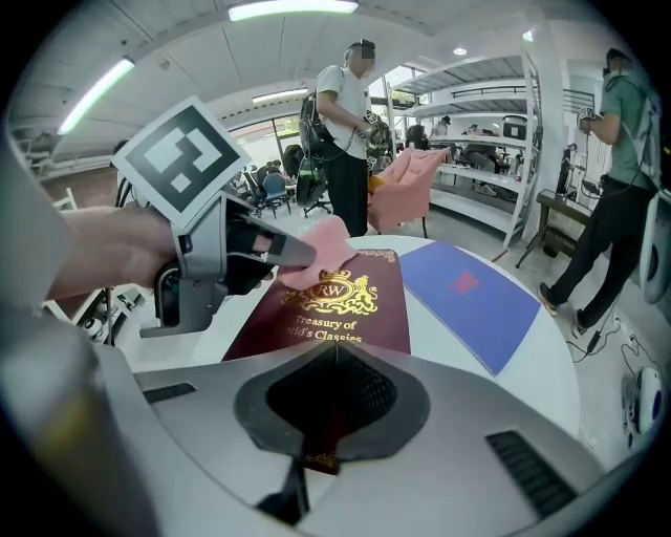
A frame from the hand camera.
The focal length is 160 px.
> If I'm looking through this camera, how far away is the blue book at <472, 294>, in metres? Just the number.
0.175
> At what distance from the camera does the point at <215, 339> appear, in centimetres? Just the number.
18.7
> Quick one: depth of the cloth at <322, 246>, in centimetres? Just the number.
20.4
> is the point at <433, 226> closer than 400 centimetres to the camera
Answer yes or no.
yes
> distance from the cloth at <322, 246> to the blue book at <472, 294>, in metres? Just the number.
0.212
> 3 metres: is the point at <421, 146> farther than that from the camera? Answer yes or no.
no
